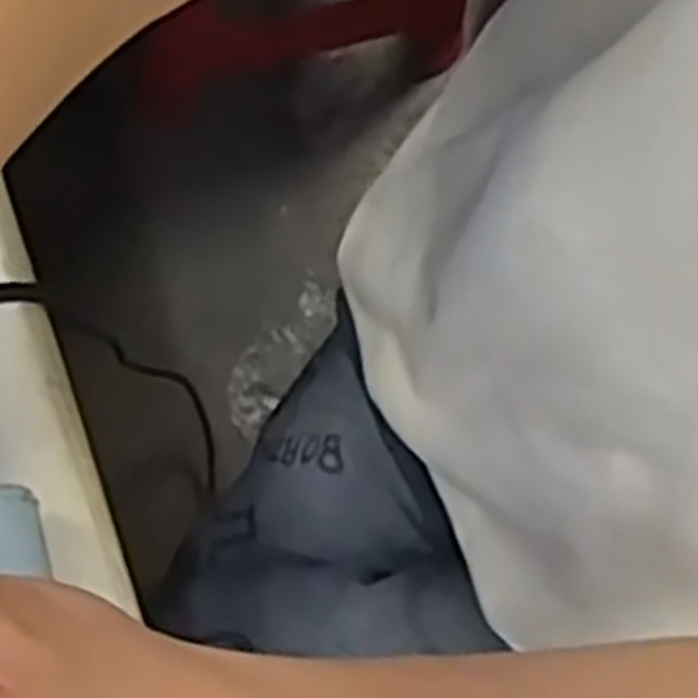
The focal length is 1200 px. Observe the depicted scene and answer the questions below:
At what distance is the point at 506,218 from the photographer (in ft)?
1.300

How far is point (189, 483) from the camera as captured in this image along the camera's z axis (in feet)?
3.653

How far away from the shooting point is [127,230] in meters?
1.113

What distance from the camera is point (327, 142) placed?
1.199 metres

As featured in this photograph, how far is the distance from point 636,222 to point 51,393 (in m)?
0.194

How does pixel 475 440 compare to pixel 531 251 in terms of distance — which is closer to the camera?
pixel 531 251

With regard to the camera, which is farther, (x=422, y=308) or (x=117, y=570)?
(x=422, y=308)

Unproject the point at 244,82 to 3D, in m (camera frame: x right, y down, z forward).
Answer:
(-0.103, -0.260, 1.161)

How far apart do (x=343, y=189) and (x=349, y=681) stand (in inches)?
35.51

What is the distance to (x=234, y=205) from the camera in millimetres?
1155

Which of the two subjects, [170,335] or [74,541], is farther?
[170,335]

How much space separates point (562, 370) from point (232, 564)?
187 millimetres

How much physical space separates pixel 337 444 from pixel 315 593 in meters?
0.073

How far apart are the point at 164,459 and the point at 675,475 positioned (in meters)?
0.737

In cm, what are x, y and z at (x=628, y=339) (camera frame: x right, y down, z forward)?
(9.1, -0.3, 40.3)

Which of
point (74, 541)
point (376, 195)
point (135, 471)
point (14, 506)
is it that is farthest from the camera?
point (135, 471)

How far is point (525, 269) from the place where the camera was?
40.5cm

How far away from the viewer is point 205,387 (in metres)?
1.145

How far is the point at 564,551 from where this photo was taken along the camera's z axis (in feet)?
1.556

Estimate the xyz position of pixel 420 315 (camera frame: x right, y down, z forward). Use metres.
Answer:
(0.027, -0.013, 0.468)

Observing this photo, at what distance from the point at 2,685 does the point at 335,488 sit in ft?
1.003

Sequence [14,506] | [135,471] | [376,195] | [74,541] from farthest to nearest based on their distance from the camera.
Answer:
[135,471]
[376,195]
[74,541]
[14,506]

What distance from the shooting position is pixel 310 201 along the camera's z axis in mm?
1184
